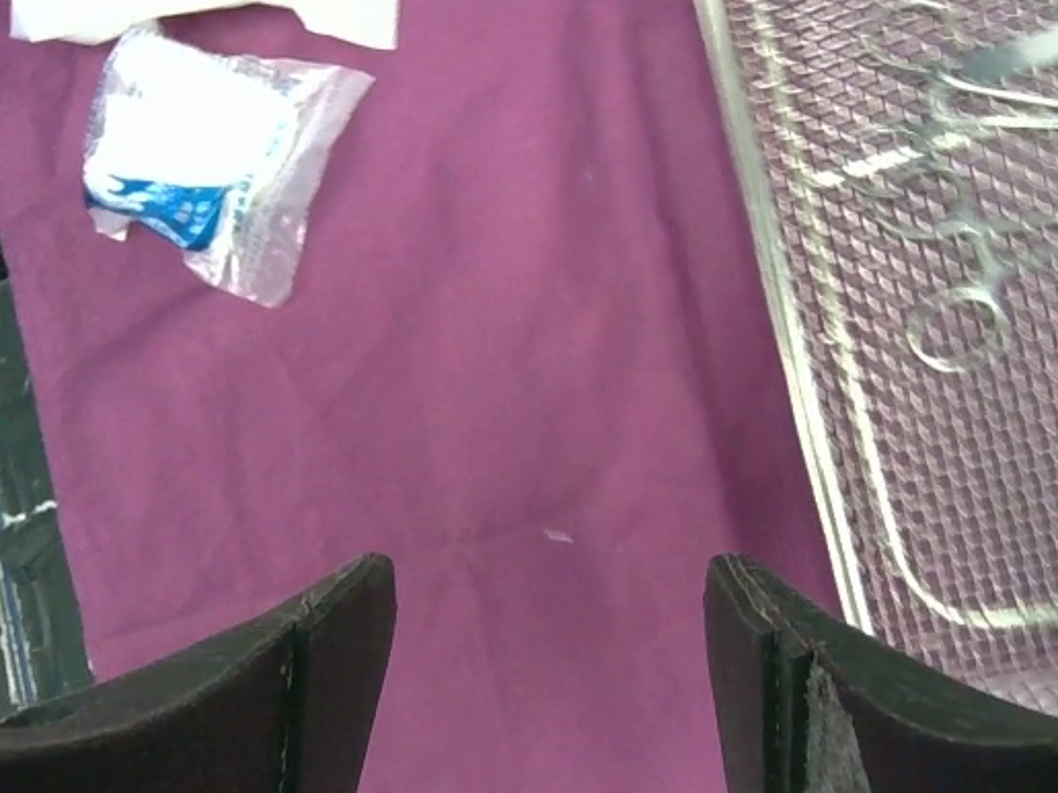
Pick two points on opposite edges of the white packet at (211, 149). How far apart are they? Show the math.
Actual size ≈ 9.6 cm
Opposite edges: (94, 104), (315, 189)
Size in the image = √((315 − 94)² + (189 − 104)²) = 237 px
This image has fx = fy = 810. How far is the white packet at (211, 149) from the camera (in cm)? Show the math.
Distance = focal length × actual size ÷ size in the image = 810 × 9.6 ÷ 237 = 32.8 cm
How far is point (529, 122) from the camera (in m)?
0.302
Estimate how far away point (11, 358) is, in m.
0.379
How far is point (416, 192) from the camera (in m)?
0.315
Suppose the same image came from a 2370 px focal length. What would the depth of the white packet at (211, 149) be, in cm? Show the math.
Distance = focal length × actual size ÷ size in the image = 2370 × 9.6 ÷ 237 = 96.0 cm
